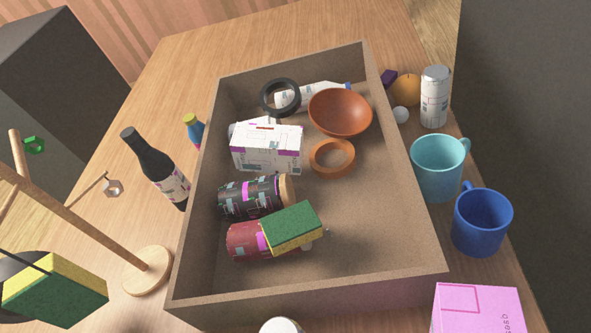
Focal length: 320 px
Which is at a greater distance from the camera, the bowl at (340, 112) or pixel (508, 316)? the bowl at (340, 112)
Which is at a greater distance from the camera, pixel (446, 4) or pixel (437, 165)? pixel (446, 4)
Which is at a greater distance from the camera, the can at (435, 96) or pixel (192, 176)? pixel (192, 176)
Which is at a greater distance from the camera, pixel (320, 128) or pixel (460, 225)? pixel (320, 128)
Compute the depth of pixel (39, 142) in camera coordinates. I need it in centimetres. about 53.2 cm
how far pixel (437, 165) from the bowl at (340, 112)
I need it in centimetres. about 25.9 cm
